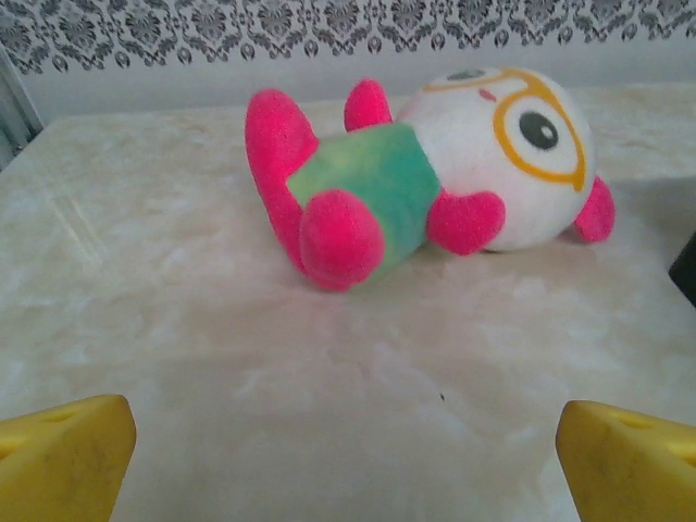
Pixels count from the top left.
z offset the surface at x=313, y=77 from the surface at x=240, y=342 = 206 mm
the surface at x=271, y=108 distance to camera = 214 mm
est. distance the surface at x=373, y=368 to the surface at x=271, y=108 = 137 mm
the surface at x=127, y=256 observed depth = 264 mm
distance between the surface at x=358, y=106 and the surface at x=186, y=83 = 247 mm
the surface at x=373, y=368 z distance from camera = 199 mm
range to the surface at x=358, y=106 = 255 mm
